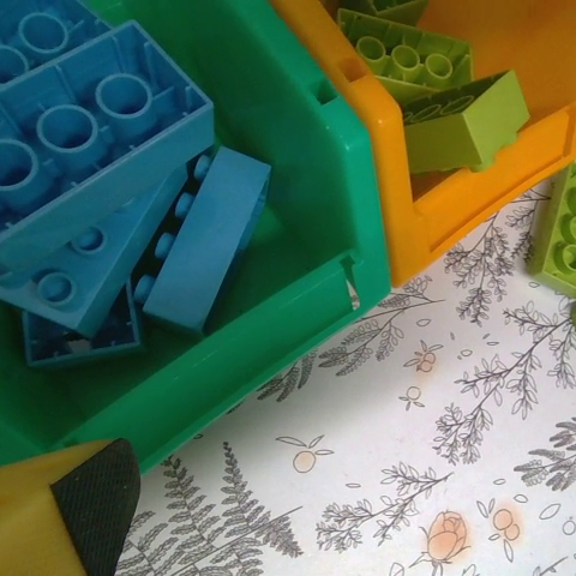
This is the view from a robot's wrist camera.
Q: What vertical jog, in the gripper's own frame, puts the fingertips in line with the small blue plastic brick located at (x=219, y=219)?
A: Up by 1.0 inches.
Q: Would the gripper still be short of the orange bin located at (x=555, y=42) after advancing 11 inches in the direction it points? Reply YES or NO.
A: NO.
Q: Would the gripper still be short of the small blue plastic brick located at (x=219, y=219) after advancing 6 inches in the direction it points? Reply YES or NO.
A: NO.
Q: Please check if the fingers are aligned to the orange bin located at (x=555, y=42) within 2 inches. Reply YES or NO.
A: NO.
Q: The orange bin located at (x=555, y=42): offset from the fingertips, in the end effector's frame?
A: Right by 3.1 inches, up by 3.1 inches, forward by 5.6 inches.
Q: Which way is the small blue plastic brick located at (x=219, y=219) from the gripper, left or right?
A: left
